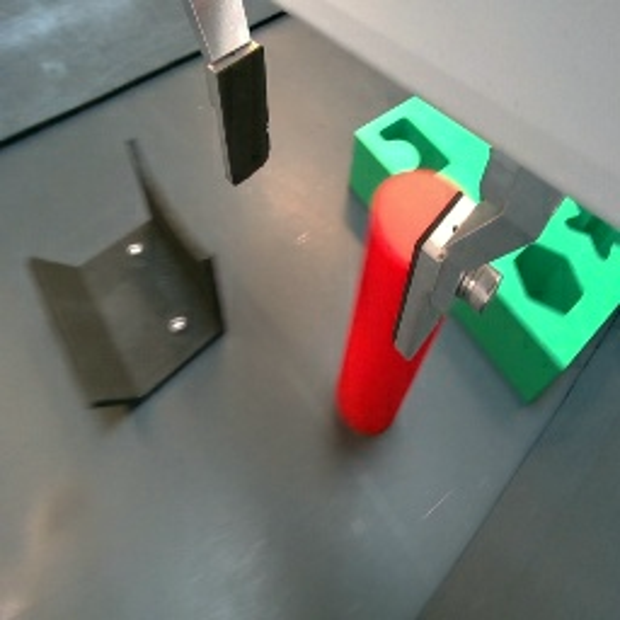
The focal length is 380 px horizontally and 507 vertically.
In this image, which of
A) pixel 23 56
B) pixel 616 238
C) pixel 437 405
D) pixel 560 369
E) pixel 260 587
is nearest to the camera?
pixel 260 587

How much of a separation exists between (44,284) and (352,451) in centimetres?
25.5

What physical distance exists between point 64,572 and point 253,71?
0.26 meters

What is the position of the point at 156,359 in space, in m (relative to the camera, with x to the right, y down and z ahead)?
(-0.117, 0.030, 0.299)

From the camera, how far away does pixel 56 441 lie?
10.82 inches

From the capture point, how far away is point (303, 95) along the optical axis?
46.4 cm

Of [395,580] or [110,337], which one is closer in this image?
[395,580]

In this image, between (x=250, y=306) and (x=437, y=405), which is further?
(x=250, y=306)

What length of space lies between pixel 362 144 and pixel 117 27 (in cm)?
31.7

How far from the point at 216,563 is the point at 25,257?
0.27m

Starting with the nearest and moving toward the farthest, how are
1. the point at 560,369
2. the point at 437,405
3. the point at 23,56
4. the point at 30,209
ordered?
1. the point at 560,369
2. the point at 437,405
3. the point at 30,209
4. the point at 23,56

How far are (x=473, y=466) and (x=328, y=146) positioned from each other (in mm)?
286

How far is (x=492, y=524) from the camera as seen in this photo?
0.831 ft

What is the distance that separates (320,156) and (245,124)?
28.1 cm

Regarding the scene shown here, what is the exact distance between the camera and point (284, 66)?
1.604 feet

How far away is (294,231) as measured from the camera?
37.1cm

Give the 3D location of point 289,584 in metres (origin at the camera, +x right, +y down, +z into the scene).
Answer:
(-0.009, 0.134, 0.244)

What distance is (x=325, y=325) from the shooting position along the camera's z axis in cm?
32.8

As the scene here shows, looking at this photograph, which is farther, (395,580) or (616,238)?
(616,238)

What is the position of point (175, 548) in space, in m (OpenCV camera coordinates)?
(-0.085, 0.119, 0.250)

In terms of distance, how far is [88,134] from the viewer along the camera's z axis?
1.372 feet

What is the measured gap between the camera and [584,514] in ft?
0.75

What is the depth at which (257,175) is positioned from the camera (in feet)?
1.32
